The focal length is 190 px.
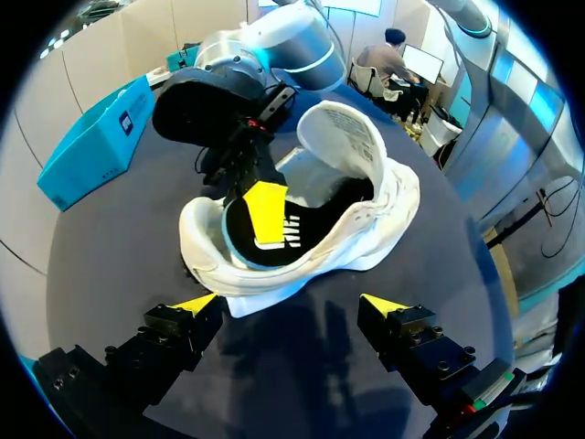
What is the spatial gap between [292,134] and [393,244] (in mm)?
258

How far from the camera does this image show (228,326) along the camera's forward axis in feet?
0.577

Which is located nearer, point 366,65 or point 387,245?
point 387,245

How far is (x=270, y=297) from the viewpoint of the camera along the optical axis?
175 millimetres

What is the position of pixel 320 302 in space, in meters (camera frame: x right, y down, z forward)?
(0.032, 0.083, 0.193)

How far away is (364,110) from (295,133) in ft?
0.762

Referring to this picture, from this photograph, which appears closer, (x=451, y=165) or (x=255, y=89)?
(x=255, y=89)

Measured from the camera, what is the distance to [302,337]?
0.569 feet

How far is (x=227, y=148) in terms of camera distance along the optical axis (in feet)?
0.511

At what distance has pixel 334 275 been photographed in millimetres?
208

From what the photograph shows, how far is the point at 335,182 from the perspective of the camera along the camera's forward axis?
17.5cm

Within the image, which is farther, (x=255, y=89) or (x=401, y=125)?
(x=401, y=125)

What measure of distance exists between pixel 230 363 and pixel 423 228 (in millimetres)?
309

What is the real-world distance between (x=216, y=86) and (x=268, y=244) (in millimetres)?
127

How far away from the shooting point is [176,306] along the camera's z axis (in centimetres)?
7.1

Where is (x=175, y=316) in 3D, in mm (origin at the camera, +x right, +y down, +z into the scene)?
(-45, 36, 60)

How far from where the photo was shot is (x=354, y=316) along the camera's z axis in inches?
7.27

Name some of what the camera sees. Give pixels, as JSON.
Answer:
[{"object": "insole", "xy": [313, 225]}]
